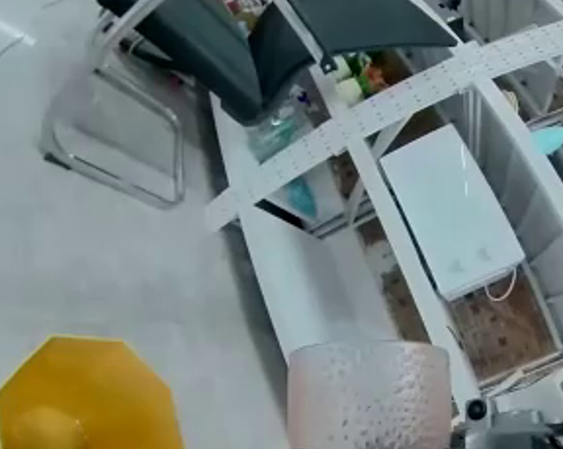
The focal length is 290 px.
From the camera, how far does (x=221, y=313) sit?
965 millimetres

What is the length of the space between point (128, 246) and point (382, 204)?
0.706m

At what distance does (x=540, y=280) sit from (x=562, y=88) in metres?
1.088

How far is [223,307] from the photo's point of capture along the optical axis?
988mm

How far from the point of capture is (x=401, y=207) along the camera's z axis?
828 millimetres

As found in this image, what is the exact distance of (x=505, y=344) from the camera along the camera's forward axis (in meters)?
0.961

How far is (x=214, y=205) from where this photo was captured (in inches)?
45.97

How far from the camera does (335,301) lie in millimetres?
1223

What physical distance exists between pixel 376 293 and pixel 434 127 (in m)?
0.918

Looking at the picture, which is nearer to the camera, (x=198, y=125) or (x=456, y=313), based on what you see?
(x=456, y=313)

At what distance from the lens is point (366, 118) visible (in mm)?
919

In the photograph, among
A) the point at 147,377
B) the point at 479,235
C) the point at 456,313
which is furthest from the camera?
the point at 456,313

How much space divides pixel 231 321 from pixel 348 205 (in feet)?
2.540

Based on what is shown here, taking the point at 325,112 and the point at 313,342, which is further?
the point at 325,112

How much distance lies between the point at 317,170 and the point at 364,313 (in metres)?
0.826

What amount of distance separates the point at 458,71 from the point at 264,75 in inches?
22.41

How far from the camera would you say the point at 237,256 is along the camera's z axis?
1197 mm

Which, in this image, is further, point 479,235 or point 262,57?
point 262,57

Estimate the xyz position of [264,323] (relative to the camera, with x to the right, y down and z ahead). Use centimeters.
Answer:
(-7.4, 36.5, 109.4)

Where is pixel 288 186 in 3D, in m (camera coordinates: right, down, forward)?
(0.029, -0.173, 1.402)

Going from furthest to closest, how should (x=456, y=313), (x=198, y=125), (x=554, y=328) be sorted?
(x=198, y=125) > (x=456, y=313) > (x=554, y=328)

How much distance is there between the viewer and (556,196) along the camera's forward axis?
54.4 centimetres

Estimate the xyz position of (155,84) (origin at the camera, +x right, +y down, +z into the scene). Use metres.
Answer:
(-0.565, -0.620, 1.338)
